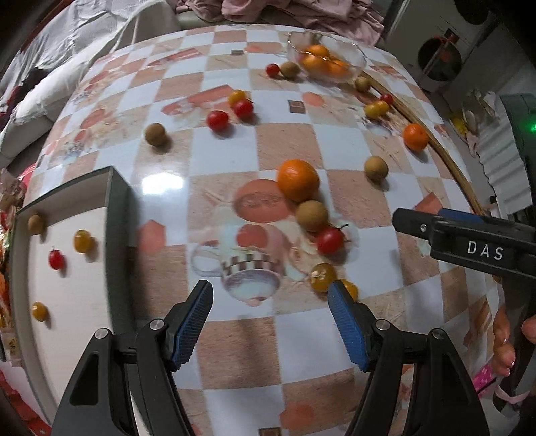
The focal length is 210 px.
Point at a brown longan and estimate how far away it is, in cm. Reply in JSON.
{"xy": [311, 215], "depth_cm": 15.5}
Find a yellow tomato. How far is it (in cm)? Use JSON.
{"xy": [322, 275], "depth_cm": 14.6}
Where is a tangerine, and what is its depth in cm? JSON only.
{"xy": [297, 179], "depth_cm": 15.3}
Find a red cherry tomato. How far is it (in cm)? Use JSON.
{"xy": [330, 240], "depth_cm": 15.4}
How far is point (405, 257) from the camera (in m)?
0.177
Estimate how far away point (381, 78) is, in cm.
27.8
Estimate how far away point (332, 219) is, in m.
0.180
